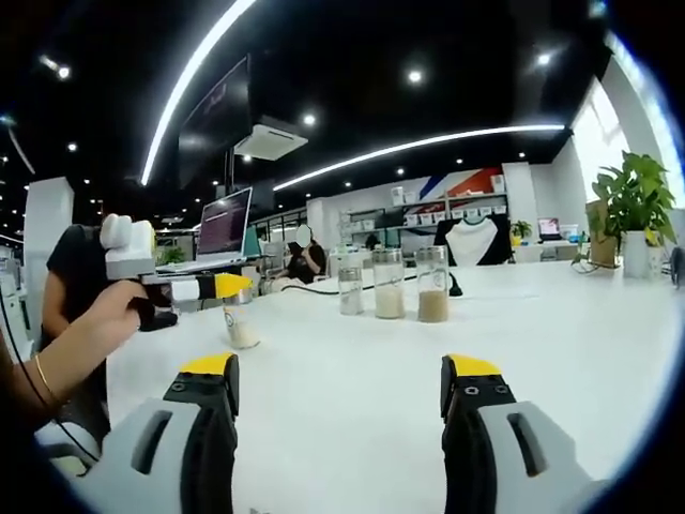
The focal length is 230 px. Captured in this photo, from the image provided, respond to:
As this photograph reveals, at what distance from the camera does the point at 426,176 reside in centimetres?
511.4

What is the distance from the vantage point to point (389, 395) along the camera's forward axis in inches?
6.70

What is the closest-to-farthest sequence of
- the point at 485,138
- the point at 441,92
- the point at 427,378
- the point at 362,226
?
the point at 427,378 → the point at 441,92 → the point at 485,138 → the point at 362,226

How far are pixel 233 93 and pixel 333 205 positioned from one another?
5351mm

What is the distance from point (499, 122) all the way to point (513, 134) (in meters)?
0.659

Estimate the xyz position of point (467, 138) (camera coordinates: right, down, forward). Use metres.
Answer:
(2.597, -2.396, 3.565)

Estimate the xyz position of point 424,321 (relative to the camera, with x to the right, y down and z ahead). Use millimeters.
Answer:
(140, 106, 341)

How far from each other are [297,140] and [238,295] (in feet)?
10.846

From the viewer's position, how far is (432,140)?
3219 mm

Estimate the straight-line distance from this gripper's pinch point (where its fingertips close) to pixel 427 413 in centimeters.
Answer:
8.9

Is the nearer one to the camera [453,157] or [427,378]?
[427,378]

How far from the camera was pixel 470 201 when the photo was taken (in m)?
4.321

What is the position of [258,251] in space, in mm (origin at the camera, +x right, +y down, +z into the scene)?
(-695, -52, 1870)

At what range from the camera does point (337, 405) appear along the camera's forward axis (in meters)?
0.164

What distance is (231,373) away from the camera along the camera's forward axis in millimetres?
89

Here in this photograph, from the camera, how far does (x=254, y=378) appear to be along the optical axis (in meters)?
0.209

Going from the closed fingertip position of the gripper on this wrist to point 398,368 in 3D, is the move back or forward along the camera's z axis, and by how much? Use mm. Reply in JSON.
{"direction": "forward", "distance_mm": 87}

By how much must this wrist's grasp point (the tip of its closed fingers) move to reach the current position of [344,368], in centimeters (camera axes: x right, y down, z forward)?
(-0.5, 6.9, 10.1)

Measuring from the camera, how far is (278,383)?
20.0 cm

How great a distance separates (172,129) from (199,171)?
2.838m

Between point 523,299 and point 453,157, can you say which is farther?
point 453,157

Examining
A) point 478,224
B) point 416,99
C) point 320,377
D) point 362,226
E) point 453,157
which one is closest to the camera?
point 320,377

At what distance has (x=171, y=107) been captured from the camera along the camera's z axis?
5.067 ft

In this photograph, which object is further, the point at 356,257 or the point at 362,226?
the point at 362,226

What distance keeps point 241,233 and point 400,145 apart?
12.196ft

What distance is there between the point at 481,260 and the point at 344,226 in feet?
16.113

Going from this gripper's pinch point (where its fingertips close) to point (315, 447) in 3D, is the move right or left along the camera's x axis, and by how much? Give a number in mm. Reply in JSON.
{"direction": "left", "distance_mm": 27}
